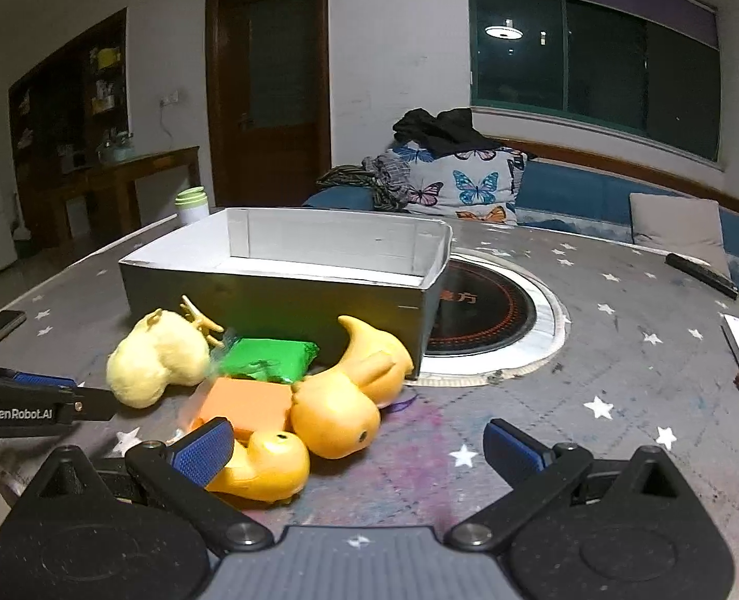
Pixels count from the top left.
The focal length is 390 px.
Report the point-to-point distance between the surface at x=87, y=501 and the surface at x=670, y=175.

2802 millimetres.

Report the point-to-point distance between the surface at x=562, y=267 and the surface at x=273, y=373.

416 millimetres.

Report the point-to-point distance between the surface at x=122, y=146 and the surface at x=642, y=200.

3241 millimetres.

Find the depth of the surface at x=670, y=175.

1823 millimetres.

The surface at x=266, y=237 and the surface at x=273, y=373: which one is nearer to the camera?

The surface at x=273, y=373.

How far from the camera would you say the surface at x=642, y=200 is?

1566 millimetres.

